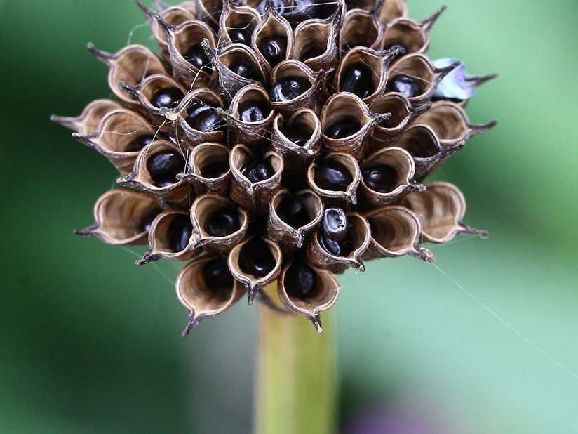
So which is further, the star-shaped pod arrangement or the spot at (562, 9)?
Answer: the spot at (562, 9)
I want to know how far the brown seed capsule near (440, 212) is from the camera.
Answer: approximately 0.054 metres
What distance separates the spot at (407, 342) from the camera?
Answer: approximately 0.069 metres
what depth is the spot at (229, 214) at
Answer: approximately 0.052 metres
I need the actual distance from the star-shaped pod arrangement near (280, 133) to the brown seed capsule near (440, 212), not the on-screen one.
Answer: approximately 0.013 metres
